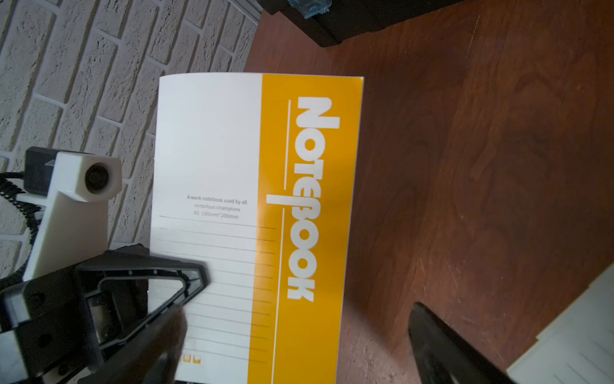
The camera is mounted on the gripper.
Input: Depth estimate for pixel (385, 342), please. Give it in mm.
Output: Around 184 mm.
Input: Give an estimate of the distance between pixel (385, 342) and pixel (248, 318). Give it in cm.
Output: Around 11.3 cm.
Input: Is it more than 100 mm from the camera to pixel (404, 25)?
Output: Yes.
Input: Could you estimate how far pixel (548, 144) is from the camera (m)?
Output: Around 0.147 m.
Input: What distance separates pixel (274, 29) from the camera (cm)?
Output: Around 49.5 cm.
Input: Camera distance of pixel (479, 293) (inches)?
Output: Around 6.0 in.
